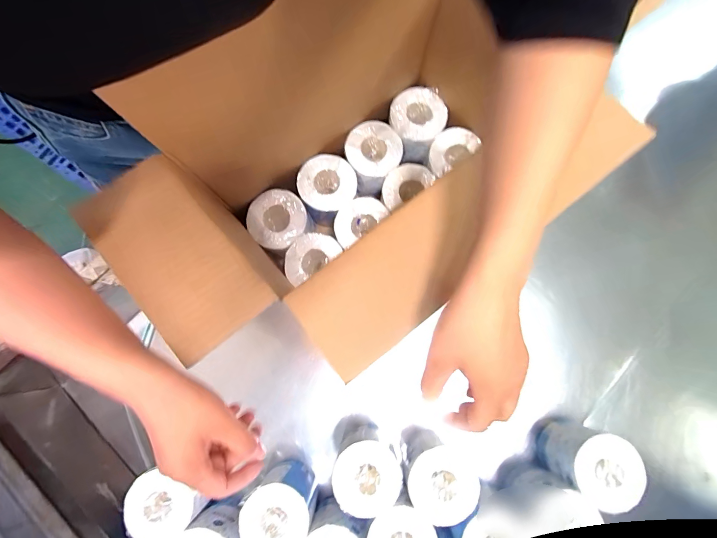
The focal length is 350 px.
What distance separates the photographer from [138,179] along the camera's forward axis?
334 millimetres

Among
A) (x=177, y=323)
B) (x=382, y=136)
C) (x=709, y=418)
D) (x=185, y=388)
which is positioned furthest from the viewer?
(x=709, y=418)

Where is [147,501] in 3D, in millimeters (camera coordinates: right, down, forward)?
(-305, 336, 500)

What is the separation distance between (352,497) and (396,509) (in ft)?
0.215

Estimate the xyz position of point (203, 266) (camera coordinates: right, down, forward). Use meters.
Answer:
(-0.151, -0.003, 0.337)

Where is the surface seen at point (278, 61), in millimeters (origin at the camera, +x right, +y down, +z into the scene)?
(-86, -222, 369)

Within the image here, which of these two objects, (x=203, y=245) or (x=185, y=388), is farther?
(x=203, y=245)

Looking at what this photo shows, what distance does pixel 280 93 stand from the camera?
1.389 feet

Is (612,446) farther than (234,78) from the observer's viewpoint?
Yes

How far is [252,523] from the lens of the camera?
0.497m

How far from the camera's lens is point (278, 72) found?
0.384 metres

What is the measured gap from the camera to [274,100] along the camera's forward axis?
431 mm

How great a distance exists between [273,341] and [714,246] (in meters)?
1.477

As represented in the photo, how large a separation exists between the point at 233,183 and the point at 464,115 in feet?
1.296

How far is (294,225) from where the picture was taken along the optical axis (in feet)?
1.837

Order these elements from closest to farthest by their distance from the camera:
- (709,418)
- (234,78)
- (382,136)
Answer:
(234,78) → (382,136) → (709,418)

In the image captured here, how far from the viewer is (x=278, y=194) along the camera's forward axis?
1.842ft

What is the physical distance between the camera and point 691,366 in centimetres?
125.2

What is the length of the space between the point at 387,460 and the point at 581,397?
1.334 ft

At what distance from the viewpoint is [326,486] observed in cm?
60.0

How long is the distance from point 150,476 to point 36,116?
49.0 cm

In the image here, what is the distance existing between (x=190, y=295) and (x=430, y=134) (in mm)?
461

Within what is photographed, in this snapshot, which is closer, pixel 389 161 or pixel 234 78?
pixel 234 78
